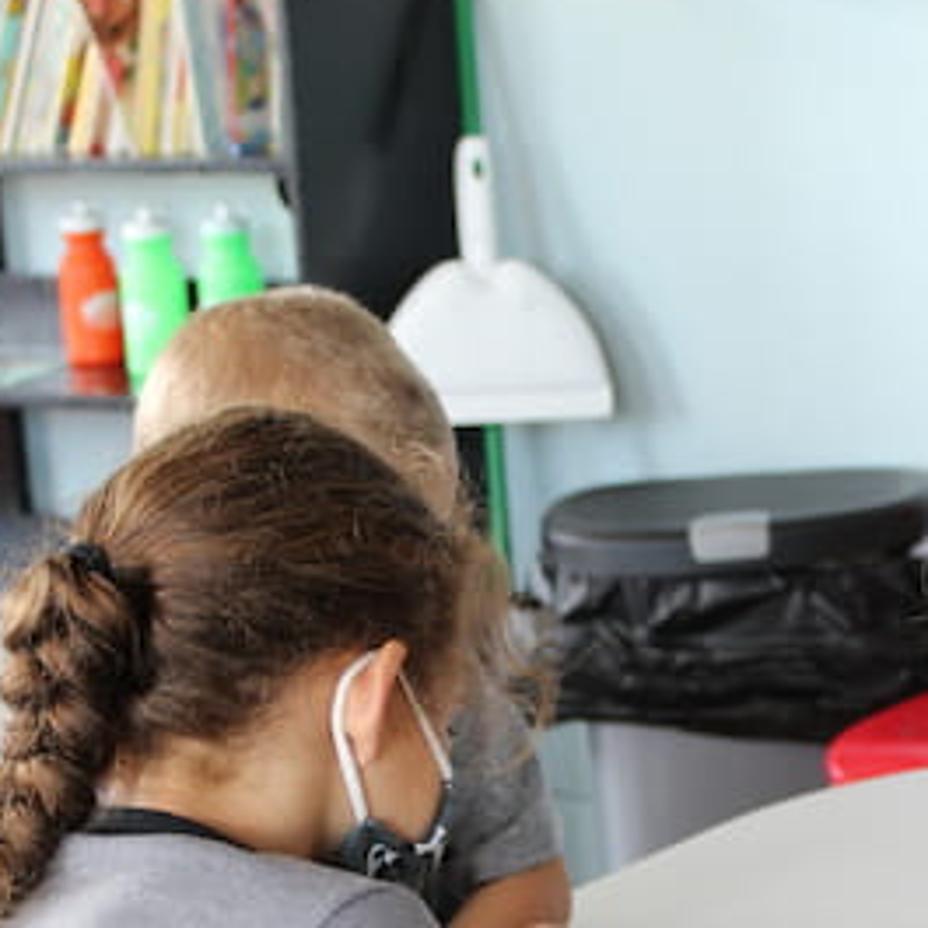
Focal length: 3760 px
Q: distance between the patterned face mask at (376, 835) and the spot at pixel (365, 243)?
2.11 meters

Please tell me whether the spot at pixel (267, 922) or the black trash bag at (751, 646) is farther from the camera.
The black trash bag at (751, 646)

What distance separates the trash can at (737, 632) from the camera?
3.43 meters

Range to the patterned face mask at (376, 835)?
1.82 meters

